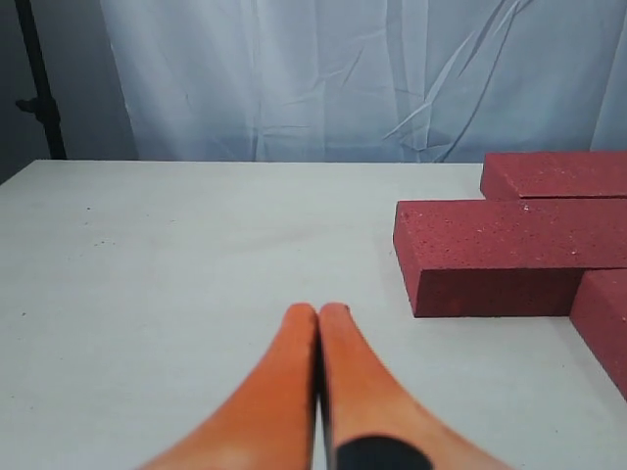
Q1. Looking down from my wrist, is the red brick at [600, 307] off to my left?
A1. no

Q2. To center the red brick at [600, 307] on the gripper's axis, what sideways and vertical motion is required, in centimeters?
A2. right: 21.4 cm, down: 12.2 cm

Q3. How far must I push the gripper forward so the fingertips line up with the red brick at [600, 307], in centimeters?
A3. approx. 21.6 cm

